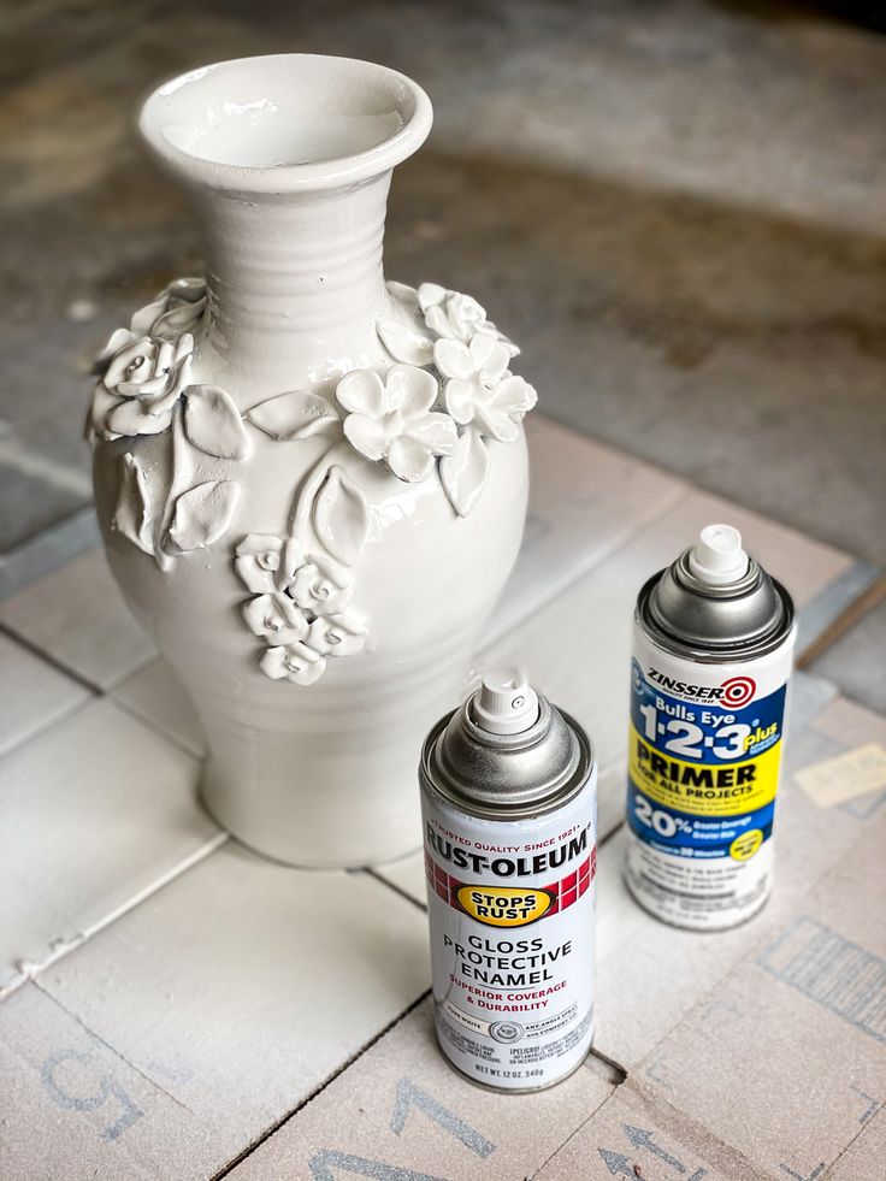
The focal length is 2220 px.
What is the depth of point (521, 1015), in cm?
89.2
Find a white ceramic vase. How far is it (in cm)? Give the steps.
Location: (306, 458)
Edge pixels: (288, 54), (330, 861)
Size in pixels = sqrt((330 - 288)**2 + (861 - 54)**2) = 808 px
Physical size ~ 33.0 cm
Depth = focal length * physical size / size in pixels = 2220 * 33.0 / 808 = 90.7 cm
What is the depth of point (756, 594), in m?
0.90
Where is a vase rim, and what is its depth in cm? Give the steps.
Location: (285, 123)
Edge pixels: (139, 125), (432, 118)
Size in pixels = sqrt((432 - 139)**2 + (125 - 118)**2) = 293 px
Physical size ~ 12.1 cm
Depth = focal length * physical size / size in pixels = 2220 * 12.1 / 293 = 91.7 cm
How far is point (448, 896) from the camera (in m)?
0.87
